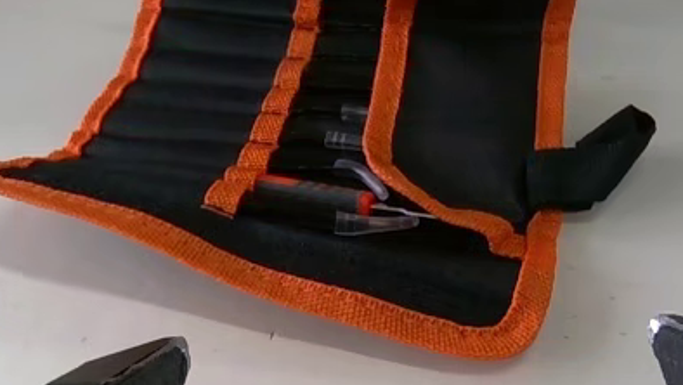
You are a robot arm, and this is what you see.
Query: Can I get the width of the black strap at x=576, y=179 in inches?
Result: I'd say 0.8 inches.
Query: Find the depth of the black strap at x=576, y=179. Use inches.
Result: Depth: 8.1 inches.
